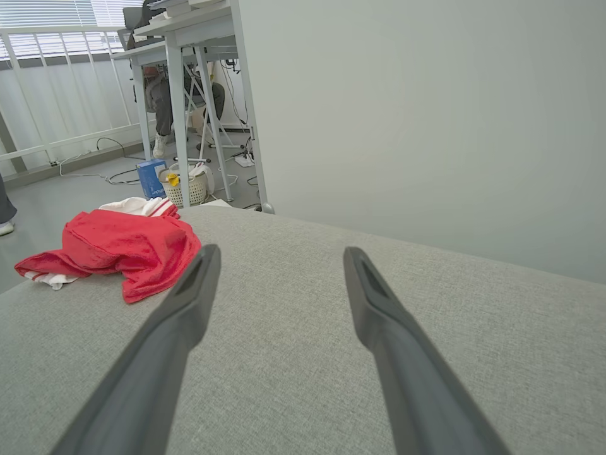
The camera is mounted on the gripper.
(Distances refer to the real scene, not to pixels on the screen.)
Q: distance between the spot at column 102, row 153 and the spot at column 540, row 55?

111.6 inches

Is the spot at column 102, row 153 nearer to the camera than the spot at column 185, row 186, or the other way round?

The spot at column 185, row 186

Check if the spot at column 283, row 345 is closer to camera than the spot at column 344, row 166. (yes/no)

Yes

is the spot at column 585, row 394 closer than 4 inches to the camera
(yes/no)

No

